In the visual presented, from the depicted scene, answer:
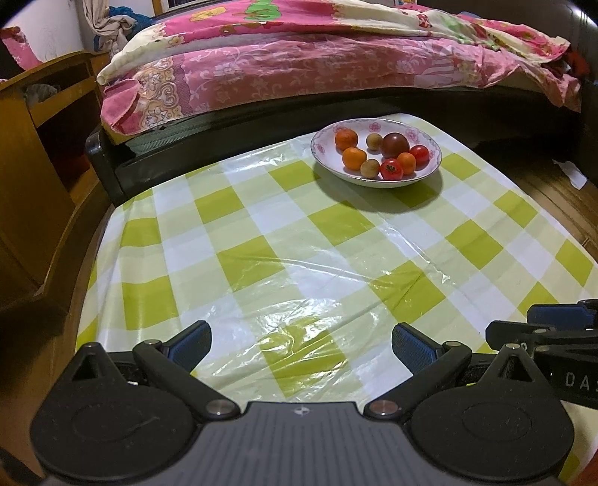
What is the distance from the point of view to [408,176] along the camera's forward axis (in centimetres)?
33.4

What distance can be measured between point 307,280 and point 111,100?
40.8cm

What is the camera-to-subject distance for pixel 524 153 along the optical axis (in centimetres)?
87.0

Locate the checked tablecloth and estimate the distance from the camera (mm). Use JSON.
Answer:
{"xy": [262, 232], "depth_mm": 306}

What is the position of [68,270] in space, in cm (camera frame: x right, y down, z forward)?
(-68.0, 3.4, 60.1)

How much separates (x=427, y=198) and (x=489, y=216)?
3.40 inches

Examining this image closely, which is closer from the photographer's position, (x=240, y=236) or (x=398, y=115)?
(x=240, y=236)

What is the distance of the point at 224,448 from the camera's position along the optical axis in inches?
1.79

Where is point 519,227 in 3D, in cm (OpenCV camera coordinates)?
(27.4, -3.8, 26.8)

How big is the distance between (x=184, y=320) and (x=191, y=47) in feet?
1.362

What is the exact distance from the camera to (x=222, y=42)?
33.6 cm

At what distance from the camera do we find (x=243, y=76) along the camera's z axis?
34.9 centimetres

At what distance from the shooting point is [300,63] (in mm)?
365

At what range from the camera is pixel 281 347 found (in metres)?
0.216

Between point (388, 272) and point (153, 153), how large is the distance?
1.231ft

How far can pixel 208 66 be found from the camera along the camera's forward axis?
0.331m

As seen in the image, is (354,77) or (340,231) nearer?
(340,231)

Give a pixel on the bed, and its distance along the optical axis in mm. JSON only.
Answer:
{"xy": [299, 67], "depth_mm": 368}

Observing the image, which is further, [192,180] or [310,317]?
[192,180]
